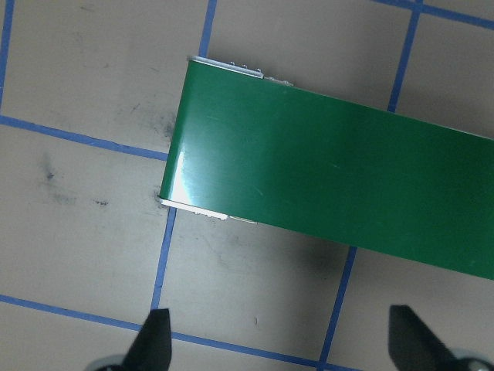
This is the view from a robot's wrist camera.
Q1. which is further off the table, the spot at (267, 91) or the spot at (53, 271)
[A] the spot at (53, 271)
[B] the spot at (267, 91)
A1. [B] the spot at (267, 91)

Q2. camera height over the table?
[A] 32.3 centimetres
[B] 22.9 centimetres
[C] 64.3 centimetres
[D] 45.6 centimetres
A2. [D] 45.6 centimetres

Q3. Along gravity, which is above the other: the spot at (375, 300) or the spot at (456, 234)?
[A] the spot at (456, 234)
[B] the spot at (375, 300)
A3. [A] the spot at (456, 234)

